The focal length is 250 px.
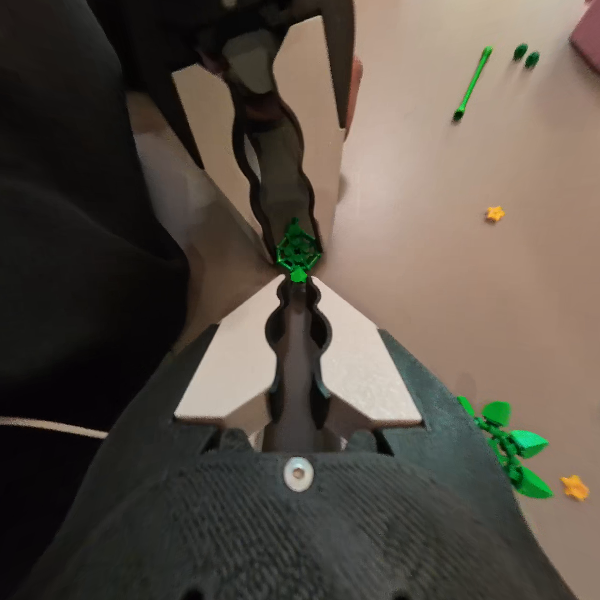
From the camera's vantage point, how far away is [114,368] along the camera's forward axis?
0.110 meters

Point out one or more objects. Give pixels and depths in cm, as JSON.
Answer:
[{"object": "green flexible rod", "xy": [472, 84], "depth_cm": 18.5}, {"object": "wheel", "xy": [297, 250], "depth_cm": 15.9}, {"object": "green leafy assembly", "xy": [506, 444], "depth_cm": 11.0}]

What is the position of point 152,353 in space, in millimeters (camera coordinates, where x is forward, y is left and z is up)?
(134, 78, -28)

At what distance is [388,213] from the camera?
169 mm

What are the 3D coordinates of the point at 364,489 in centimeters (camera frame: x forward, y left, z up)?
(4.8, -1.2, -3.6)

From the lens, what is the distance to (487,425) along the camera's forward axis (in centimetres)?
11.2

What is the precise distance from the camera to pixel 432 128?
0.601 feet

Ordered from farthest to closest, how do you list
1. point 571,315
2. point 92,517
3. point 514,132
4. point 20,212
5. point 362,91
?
1. point 362,91
2. point 514,132
3. point 571,315
4. point 20,212
5. point 92,517

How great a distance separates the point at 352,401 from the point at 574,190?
20.7 centimetres

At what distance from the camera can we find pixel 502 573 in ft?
0.127

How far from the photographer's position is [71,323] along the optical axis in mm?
94

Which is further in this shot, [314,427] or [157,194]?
[157,194]

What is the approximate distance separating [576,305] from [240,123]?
0.679ft

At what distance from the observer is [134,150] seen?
0.137 m

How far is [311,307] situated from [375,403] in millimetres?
70

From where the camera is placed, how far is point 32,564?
0.375 feet

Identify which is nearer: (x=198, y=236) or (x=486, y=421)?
(x=486, y=421)
